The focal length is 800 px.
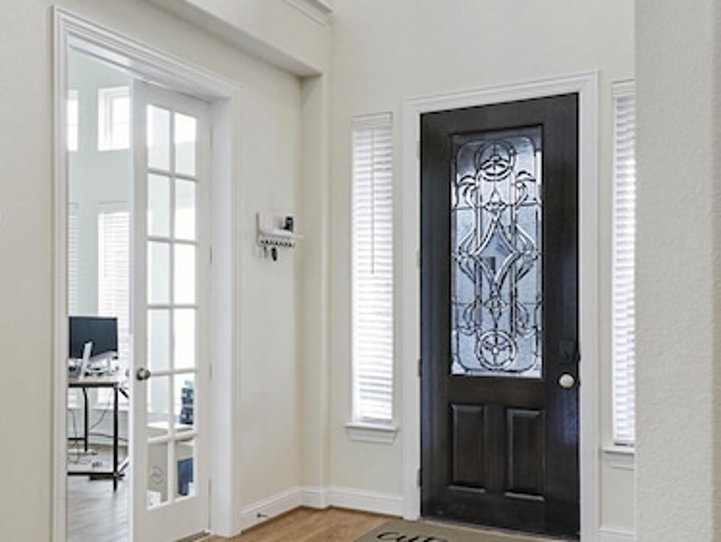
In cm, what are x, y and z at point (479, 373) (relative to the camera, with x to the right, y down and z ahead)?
(63, 55, 440)

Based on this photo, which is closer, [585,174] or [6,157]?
[6,157]

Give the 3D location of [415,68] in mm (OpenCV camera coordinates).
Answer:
(303, -1148, 4660)

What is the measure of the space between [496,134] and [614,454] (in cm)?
176

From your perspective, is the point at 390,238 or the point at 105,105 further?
the point at 105,105

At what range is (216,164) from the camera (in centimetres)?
422

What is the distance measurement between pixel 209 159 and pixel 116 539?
204cm

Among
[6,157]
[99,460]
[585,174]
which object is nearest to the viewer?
[6,157]

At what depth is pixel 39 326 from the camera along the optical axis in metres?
2.93

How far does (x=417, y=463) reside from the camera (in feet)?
14.9

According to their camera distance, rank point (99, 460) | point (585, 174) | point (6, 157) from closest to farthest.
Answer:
point (6, 157), point (585, 174), point (99, 460)

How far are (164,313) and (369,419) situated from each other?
4.81 feet

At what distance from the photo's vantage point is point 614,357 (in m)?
4.12

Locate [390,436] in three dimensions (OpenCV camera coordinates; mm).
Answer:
(166, 953, 4628)

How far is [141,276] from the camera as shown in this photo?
3.72m

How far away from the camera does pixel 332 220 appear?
4.86 metres

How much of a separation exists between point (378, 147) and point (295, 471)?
198 centimetres

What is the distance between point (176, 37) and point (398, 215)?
1604mm

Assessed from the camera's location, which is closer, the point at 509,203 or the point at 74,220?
the point at 509,203

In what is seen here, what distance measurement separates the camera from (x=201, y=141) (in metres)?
4.17

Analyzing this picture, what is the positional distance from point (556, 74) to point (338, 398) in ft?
7.08

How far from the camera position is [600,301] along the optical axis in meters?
4.14

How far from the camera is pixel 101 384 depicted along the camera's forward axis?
552 cm
